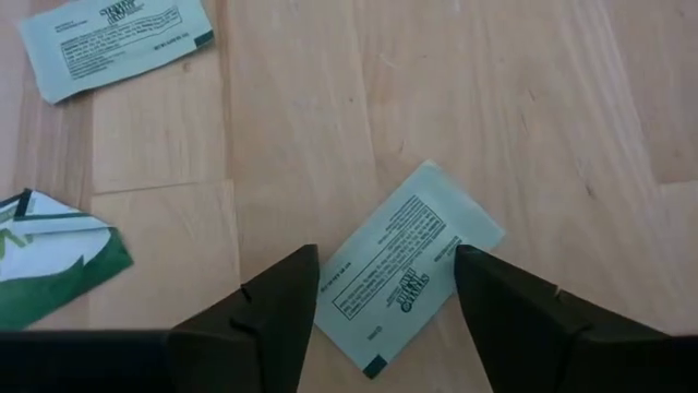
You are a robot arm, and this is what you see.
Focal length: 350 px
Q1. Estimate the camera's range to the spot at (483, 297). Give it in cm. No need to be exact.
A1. 9 centimetres.

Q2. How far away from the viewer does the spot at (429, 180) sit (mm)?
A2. 115 millimetres.

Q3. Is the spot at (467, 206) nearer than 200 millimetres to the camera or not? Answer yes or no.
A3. Yes.

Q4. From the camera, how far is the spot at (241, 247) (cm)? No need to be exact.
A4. 11 centimetres.

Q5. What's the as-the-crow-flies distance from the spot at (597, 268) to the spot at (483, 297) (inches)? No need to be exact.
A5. 2 inches.

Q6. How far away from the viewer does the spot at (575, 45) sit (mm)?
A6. 126 millimetres.

